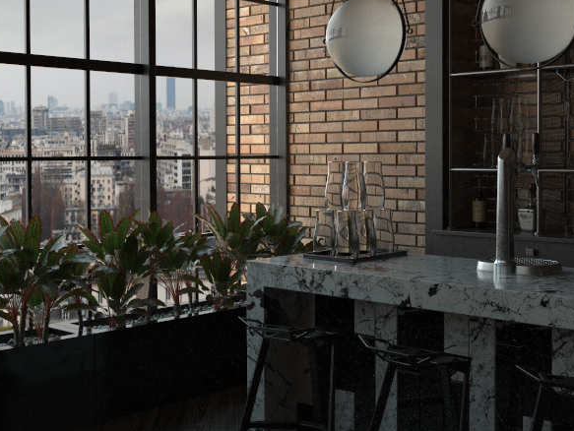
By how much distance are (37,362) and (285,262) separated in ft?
4.42

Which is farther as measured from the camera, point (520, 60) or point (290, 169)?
point (290, 169)

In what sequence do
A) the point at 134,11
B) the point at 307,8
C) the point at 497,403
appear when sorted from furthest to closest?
the point at 307,8
the point at 134,11
the point at 497,403

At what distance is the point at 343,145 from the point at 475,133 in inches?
33.5

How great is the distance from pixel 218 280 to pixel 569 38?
2670 millimetres

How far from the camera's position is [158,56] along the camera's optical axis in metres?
5.31

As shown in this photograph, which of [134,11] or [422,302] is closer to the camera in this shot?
[422,302]

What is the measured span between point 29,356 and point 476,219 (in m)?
2.76

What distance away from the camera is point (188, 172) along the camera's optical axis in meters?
5.54

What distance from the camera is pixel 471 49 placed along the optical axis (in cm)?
555

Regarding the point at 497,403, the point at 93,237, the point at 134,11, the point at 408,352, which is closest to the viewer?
the point at 408,352

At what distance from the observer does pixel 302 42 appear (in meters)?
5.99

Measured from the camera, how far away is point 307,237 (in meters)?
6.07

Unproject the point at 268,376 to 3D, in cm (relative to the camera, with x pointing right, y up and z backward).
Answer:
(-8, -68, -371)

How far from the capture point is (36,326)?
442cm

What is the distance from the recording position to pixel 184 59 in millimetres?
5475

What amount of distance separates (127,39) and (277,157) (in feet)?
4.89

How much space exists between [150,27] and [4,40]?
95cm

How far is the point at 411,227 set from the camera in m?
5.49

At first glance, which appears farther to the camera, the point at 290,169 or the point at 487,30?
the point at 290,169

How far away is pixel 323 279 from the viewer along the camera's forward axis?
3451 mm

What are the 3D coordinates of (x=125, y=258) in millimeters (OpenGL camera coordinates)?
(-854, -226, -4592)

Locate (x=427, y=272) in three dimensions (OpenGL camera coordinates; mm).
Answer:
(534, -214, -3373)
